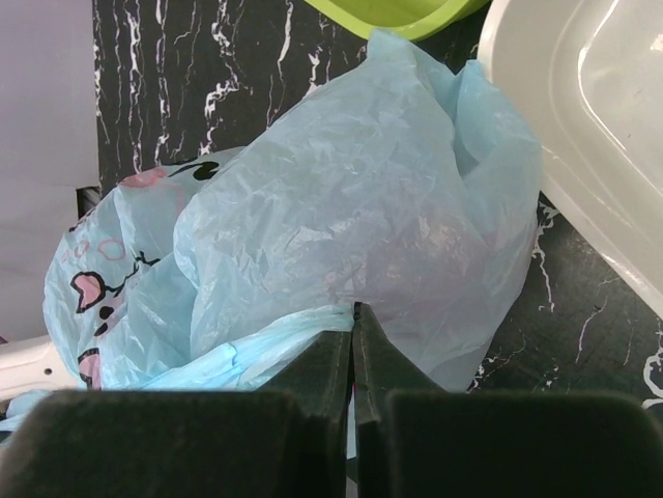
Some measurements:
<question>Camera-to-point (201, 380) range? In centimetres, please.</question>
<answer>14.9 cm</answer>
<question>Say which is nearer to the lens: point (2, 105) or point (77, 434).</question>
<answer>point (77, 434)</answer>
<question>For this image, determine the depth of point (525, 75). In centimetres, please.</question>
<answer>23.8 cm</answer>
